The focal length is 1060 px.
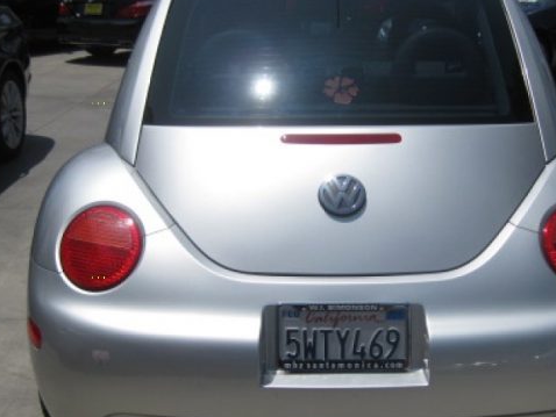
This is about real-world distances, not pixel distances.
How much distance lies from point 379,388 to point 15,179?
5292 millimetres

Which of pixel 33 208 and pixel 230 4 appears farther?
pixel 33 208

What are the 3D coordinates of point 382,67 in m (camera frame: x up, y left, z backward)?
(0.44, -0.32, -3.28)

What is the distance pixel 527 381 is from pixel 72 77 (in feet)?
36.5

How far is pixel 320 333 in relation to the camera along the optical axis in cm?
270

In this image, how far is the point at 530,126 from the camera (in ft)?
10.1

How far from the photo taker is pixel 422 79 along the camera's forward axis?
3.25m

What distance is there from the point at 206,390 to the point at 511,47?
1.51 meters

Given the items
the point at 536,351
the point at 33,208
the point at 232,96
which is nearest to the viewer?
the point at 536,351

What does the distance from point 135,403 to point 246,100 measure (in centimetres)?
97

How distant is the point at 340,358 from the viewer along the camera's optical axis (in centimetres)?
270

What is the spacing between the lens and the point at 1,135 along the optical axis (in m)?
7.67

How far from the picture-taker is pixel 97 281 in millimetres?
2815

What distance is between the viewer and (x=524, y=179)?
292cm

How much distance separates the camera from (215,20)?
3.46 m

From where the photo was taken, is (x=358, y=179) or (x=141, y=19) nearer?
(x=358, y=179)

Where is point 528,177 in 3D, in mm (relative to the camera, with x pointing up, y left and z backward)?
(88, -701, -2926)

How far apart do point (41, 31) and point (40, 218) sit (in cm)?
1347

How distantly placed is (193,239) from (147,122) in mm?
502

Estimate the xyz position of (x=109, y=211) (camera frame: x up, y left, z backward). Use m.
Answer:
(-0.01, 0.46, -2.90)

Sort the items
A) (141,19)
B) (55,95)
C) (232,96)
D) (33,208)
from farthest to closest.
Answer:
(141,19)
(55,95)
(33,208)
(232,96)

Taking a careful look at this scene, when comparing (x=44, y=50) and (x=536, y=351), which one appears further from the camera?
(x=44, y=50)

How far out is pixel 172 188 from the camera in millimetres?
2895
